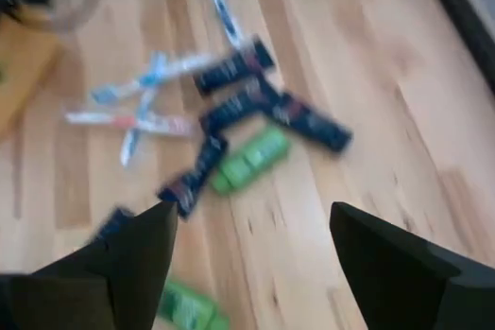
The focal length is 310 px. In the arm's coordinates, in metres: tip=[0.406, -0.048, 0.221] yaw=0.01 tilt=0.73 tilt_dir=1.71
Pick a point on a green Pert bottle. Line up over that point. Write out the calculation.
Green Pert bottle: at (188, 309)
Spot straight below the gripper: (259, 255)
Error right in the image: about -0.070 m
Error up in the image: about -0.051 m
Image right, in the arm's axes = (cos(yaw), sin(yaw)) = (cos(0.01), sin(0.01)) = (1.000, 0.010)
Image up, in the arm's axes = (-sin(yaw), cos(yaw)) = (-0.010, 1.000)
Move = error right * image right + error up * image up = -0.070 * (1.000, 0.010) + (-0.051) * (-0.010, 1.000) = (-0.069, -0.052) m
New position = tip + move = (0.406, -0.048) + (-0.069, -0.052) = (0.337, -0.100) m
Length of the move = sqrt((-0.069)^2 + (-0.052)^2) = 0.086 m
Lined up to begin with (within 0.02 m)? 0.086 >= 0.02, so no
